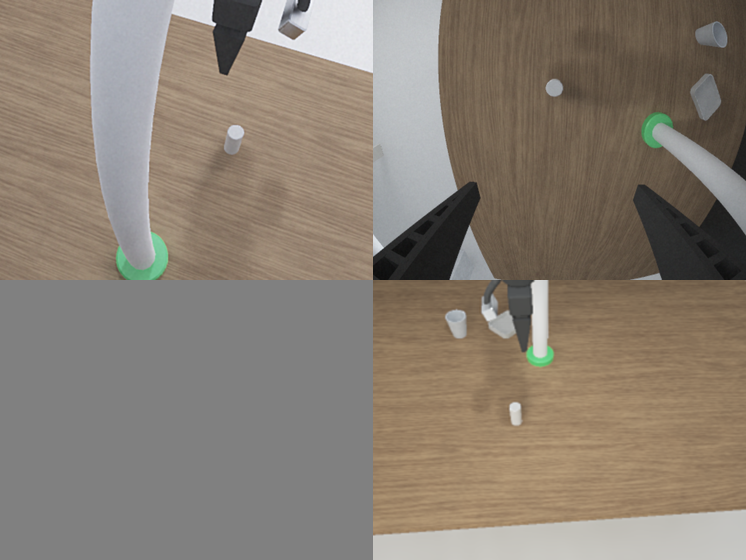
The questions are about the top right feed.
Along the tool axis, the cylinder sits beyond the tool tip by 9.3in.
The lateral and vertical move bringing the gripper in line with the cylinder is 0.1in to the left and 1.5in up.
